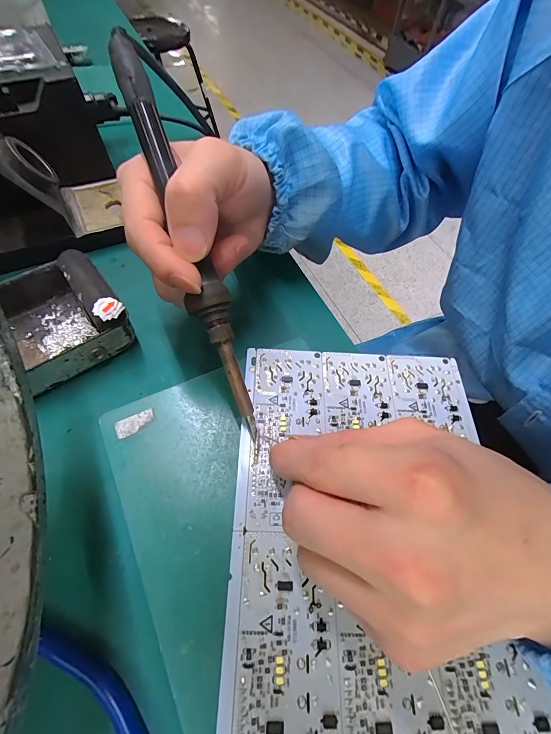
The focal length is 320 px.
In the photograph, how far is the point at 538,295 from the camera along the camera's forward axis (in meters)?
0.22

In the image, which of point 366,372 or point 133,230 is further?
point 366,372

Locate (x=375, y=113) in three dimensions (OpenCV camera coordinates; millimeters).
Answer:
(93, -236, 301)

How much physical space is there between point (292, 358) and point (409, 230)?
0.722 ft

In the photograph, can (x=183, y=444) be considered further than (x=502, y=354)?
No

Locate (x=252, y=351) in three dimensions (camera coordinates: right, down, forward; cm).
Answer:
(-1.4, -1.0, 20.8)

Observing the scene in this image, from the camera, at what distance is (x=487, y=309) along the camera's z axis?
287 mm

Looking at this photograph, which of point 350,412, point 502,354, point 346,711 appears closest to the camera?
point 346,711

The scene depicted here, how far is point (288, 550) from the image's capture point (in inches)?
6.07

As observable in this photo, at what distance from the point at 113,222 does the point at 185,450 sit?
0.696ft

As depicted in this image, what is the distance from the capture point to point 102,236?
272mm

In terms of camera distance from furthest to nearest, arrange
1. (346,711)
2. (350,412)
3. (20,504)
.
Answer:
(350,412) > (20,504) > (346,711)

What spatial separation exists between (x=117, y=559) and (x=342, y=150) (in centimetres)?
31.3

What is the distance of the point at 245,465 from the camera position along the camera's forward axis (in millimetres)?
174

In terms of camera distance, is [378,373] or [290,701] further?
[378,373]

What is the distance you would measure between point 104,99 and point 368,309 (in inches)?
41.27

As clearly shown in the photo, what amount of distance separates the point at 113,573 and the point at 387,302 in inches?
48.58

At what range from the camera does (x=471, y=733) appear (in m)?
0.13

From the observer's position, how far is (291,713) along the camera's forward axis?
12.7 centimetres

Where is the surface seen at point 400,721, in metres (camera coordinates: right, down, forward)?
(0.049, 0.139, 0.127)

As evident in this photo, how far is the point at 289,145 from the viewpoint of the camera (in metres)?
0.20

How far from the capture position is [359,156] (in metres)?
0.26

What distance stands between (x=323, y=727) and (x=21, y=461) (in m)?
0.17
